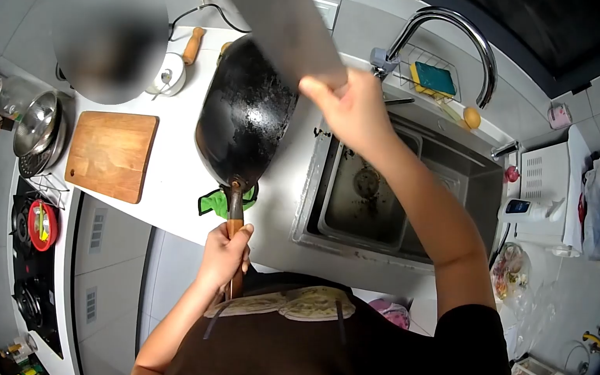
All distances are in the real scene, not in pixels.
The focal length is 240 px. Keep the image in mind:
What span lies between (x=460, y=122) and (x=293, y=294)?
68.5cm

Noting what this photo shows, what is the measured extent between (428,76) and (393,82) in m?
0.189

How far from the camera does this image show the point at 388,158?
0.239m

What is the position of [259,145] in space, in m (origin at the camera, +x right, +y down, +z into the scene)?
(-0.051, -0.053, 0.296)

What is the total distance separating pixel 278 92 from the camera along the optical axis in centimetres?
27.3

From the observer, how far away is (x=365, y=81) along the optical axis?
8.46 inches

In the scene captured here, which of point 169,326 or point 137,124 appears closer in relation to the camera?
point 169,326

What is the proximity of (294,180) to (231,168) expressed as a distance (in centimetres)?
25.4

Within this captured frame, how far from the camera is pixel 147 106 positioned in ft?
1.785

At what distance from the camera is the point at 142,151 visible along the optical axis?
20.26 inches

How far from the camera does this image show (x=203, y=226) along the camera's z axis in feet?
1.759

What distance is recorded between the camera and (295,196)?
55.6 centimetres

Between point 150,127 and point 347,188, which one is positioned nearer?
point 150,127

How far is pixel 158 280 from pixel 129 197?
1157 mm

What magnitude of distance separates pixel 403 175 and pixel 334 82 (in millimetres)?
125

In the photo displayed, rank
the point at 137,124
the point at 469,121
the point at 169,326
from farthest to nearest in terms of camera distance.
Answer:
the point at 469,121, the point at 137,124, the point at 169,326

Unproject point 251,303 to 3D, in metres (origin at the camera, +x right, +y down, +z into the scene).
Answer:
(-0.052, 0.130, 0.242)

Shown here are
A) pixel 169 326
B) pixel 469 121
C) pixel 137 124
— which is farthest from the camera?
pixel 469 121

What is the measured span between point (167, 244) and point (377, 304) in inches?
53.43

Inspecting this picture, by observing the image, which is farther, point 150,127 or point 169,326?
point 150,127

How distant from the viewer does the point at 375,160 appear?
0.808 ft

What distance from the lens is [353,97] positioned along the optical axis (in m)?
0.222

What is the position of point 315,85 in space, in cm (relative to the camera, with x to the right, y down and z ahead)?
(1.7, -10.8, 23.9)
